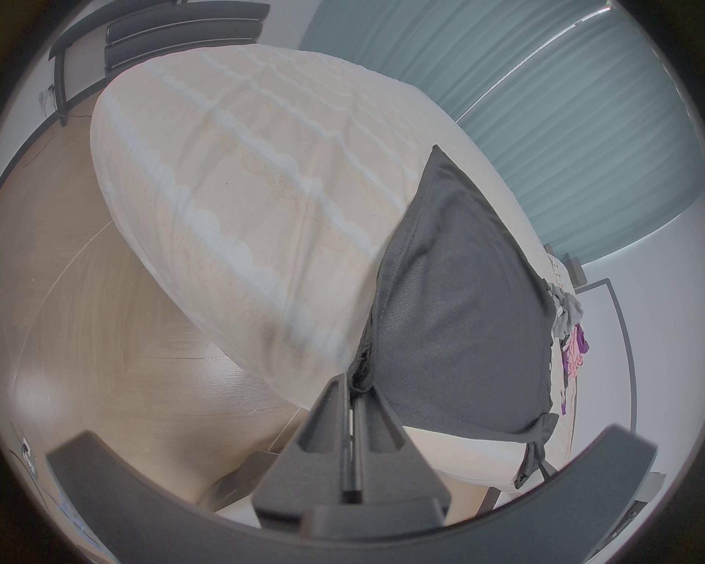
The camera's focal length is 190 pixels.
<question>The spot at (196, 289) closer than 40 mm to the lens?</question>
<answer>No.</answer>
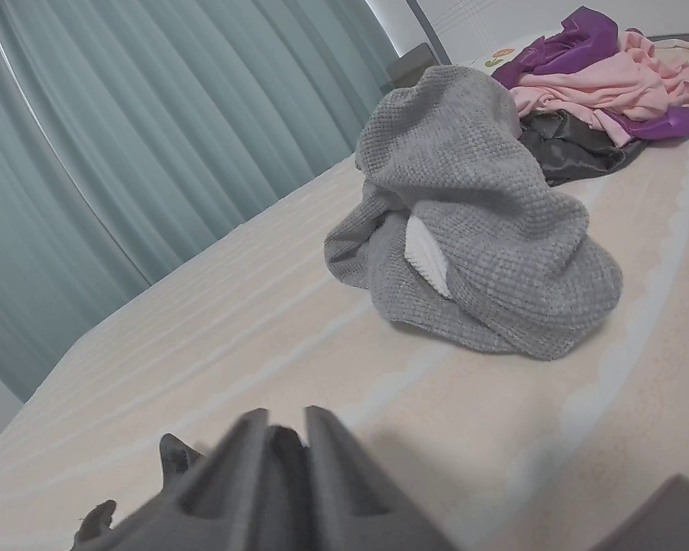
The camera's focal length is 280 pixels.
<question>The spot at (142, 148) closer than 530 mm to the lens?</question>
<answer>No.</answer>
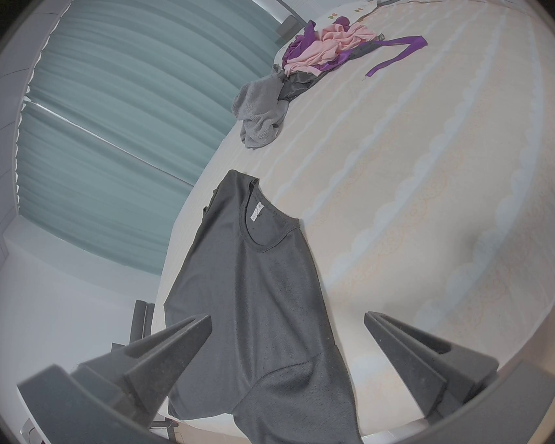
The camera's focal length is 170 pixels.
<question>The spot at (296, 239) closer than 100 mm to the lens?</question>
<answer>No.</answer>
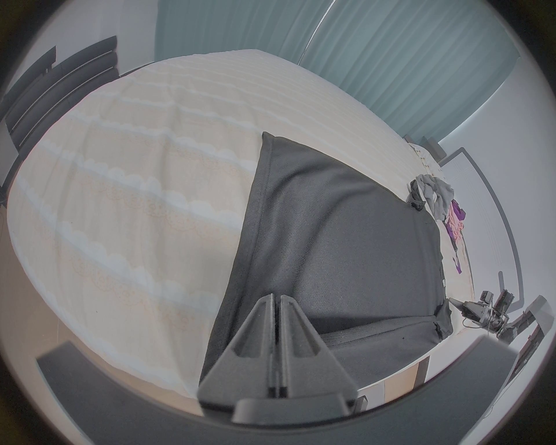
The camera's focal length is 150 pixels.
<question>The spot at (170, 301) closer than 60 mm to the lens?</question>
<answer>No.</answer>
